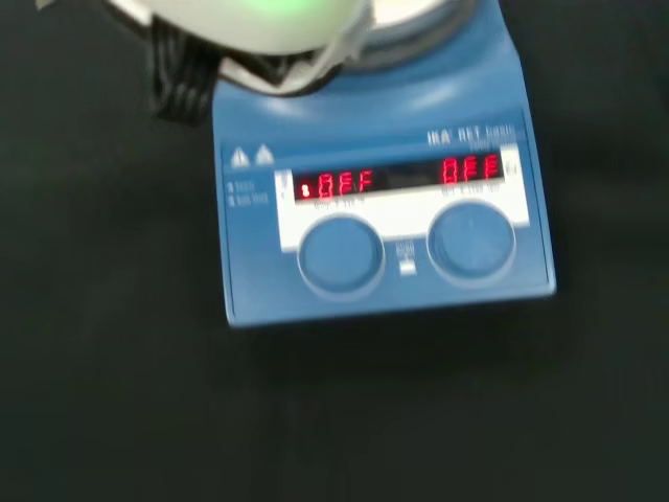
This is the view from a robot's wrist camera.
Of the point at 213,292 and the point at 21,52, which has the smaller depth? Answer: The point at 213,292.
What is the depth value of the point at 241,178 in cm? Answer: 32.3 cm.
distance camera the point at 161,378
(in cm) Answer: 32.0 cm.
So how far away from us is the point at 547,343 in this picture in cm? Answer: 31.7 cm.
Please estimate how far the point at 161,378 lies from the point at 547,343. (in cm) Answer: 19.2 cm.
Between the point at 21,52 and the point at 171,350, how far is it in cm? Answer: 24.3 cm.
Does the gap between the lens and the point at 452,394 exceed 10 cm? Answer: Yes.
